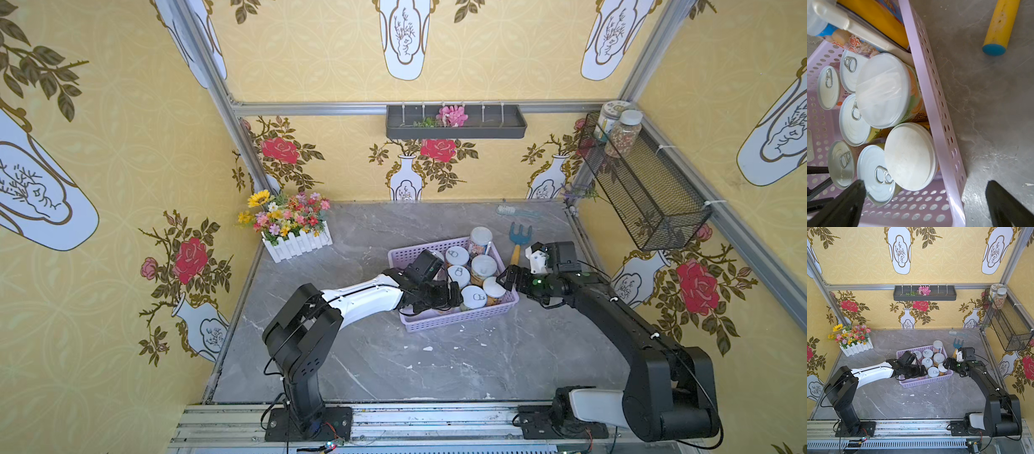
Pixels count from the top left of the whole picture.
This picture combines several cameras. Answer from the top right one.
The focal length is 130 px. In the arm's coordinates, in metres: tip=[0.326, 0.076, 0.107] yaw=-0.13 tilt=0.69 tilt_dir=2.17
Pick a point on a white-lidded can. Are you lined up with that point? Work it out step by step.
White-lidded can: at (908, 157)
Going straight down, the gripper lands at: (939, 171)
Error right in the image ≈ -0.033 m
Error up in the image ≈ 0.009 m
Image right, in the arm's axes = (cos(yaw), sin(yaw)) = (cos(-0.13), sin(-0.13)) = (0.992, -0.130)
Image up, in the arm's axes = (-sin(yaw), cos(yaw)) = (0.130, 0.992)
Move = error right × image right + error up × image up = -0.033 × (0.992, -0.130) + 0.009 × (0.130, 0.992) = (-0.032, 0.013) m
Goal = tip + move = (0.326, 0.076) + (-0.032, 0.013) = (0.294, 0.089) m
Distance to move = √((-0.032)² + 0.013²) = 0.035 m
Lined up (within 0.02 m)? 0.035 ≥ 0.02, so no
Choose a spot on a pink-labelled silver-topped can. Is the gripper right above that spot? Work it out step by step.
Pink-labelled silver-topped can: at (841, 165)
Going straight down, the gripper lands at: (939, 171)
Error right in the image ≈ -0.186 m
Error up in the image ≈ -0.030 m (measured parallel to the ground, though from here the point appears above the landing spot)
Image right, in the arm's axes = (cos(yaw), sin(yaw)) = (cos(-0.13), sin(-0.13)) = (0.992, -0.130)
Image up, in the arm's axes = (-sin(yaw), cos(yaw)) = (0.130, 0.992)
Move = error right × image right + error up × image up = -0.186 × (0.992, -0.130) + (-0.030) × (0.130, 0.992) = (-0.188, -0.006) m
Goal = tip + move = (0.326, 0.076) + (-0.188, -0.006) = (0.138, 0.070) m
Distance to move = √((-0.188)² + (-0.006)²) = 0.188 m
Lined up (within 0.02 m)? 0.188 ≥ 0.02, so no
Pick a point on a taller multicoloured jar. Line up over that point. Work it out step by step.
Taller multicoloured jar: at (847, 41)
Going straight down, the gripper lands at: (939, 171)
Error right in the image ≈ -0.072 m
Error up in the image ≈ 0.114 m
Image right, in the arm's axes = (cos(yaw), sin(yaw)) = (cos(-0.13), sin(-0.13)) = (0.992, -0.130)
Image up, in the arm's axes = (-sin(yaw), cos(yaw)) = (0.130, 0.992)
Move = error right × image right + error up × image up = -0.072 × (0.992, -0.130) + 0.114 × (0.130, 0.992) = (-0.057, 0.122) m
Goal = tip + move = (0.326, 0.076) + (-0.057, 0.122) = (0.269, 0.198) m
Distance to move = √((-0.057)² + 0.122²) = 0.135 m
Lined up already (within 0.02 m)? 0.135 ≥ 0.02, so no
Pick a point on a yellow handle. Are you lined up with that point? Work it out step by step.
Yellow handle: at (999, 25)
Going straight down, the gripper lands at: (939, 171)
Error right in the image ≈ 0.053 m
Error up in the image ≈ 0.146 m
Image right, in the arm's axes = (cos(yaw), sin(yaw)) = (cos(-0.13), sin(-0.13)) = (0.992, -0.130)
Image up, in the arm's axes = (-sin(yaw), cos(yaw)) = (0.130, 0.992)
Move = error right × image right + error up × image up = 0.053 × (0.992, -0.130) + 0.146 × (0.130, 0.992) = (0.072, 0.138) m
Goal = tip + move = (0.326, 0.076) + (0.072, 0.138) = (0.398, 0.214) m
Distance to move = √(0.072² + 0.138²) = 0.156 m
Lined up (within 0.02 m)? 0.156 ≥ 0.02, so no
